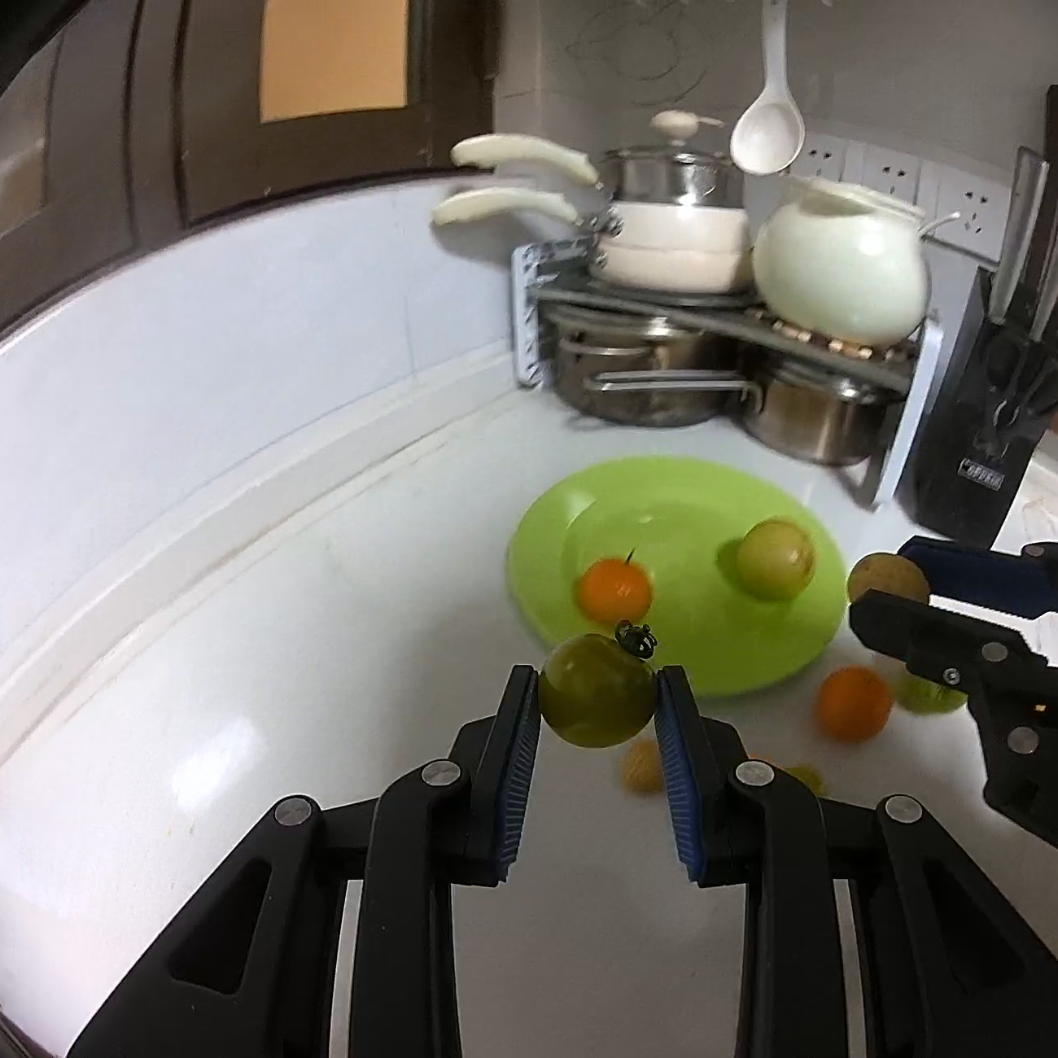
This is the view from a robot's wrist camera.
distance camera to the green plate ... 0.369 metres.
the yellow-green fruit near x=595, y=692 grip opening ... 0.027 metres.
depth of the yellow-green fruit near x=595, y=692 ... 0.107 metres.
